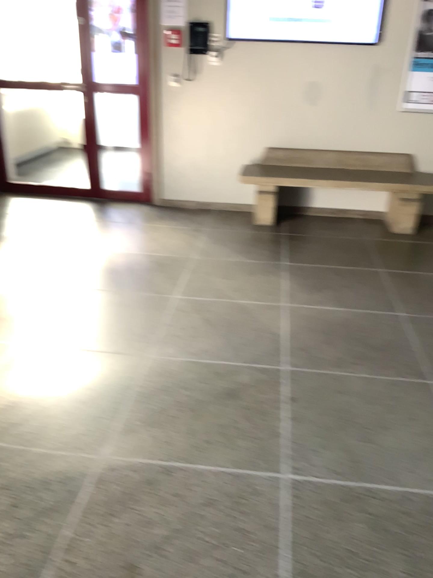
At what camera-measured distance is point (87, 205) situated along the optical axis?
15.6ft

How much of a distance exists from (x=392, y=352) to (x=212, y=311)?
3.36 ft

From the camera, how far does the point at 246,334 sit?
265 cm

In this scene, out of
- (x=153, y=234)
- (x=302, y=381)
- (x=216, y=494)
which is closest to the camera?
(x=216, y=494)

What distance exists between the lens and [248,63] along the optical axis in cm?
425

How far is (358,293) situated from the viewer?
10.3ft

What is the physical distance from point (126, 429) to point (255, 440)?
52 centimetres

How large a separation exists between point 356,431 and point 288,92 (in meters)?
3.29

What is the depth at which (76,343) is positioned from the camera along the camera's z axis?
2521 millimetres

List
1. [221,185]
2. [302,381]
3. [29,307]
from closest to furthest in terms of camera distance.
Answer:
[302,381], [29,307], [221,185]

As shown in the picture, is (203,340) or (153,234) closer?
(203,340)

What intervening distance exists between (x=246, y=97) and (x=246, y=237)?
51.9 inches

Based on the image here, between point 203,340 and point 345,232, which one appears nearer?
point 203,340

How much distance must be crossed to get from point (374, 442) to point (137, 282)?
184cm

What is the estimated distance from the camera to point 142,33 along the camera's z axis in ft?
14.1

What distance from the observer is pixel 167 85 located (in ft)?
14.5

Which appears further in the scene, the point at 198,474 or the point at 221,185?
the point at 221,185

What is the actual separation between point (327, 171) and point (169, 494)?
3354 mm

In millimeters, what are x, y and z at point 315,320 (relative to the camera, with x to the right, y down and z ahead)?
(566, 192, 2793)

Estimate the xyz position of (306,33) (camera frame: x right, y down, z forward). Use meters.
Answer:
(0.74, -2.11, 4.03)

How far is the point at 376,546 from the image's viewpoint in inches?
59.5

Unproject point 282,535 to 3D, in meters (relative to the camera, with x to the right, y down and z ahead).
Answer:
(0.20, 0.79, 1.54)

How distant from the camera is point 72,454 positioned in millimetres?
1823
